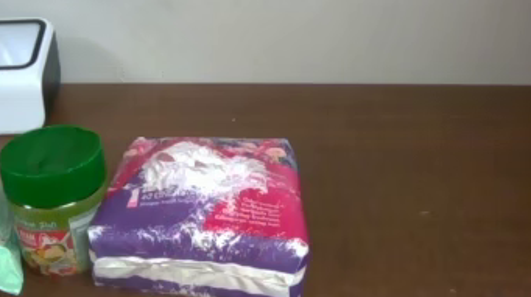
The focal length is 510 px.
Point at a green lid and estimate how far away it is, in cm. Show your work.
Position in the image: (52, 165)
Endpoints: (2, 176), (103, 156)
Apparent span = sqrt((103 - 2)^2 + (176 - 156)^2) = 103 px
Real span ≈ 6.1 cm
Depth = focal length * real span / apparent span = 510 * 6.1 / 103 = 30.2 cm
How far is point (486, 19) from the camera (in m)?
0.580
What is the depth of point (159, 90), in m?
0.614
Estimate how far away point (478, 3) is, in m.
0.571
